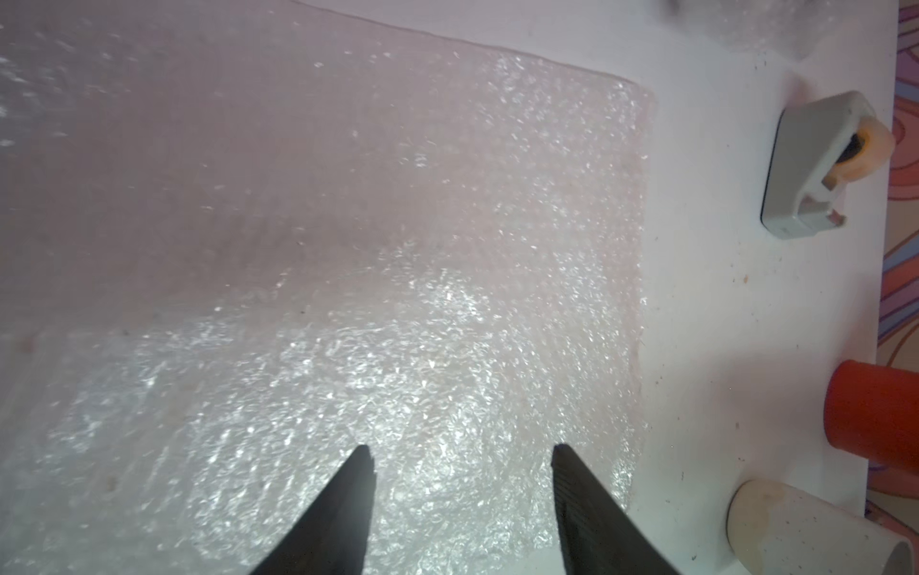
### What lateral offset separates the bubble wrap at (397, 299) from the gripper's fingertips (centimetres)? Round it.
left by 3cm

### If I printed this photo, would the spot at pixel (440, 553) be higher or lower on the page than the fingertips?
lower

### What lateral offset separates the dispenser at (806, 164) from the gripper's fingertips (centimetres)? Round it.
right by 31cm

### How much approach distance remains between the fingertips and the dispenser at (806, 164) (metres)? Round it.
about 0.24m

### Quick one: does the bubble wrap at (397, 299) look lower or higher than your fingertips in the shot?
higher

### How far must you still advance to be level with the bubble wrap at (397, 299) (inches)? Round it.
about 4in

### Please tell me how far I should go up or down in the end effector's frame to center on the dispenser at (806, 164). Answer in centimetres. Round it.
up by 5cm

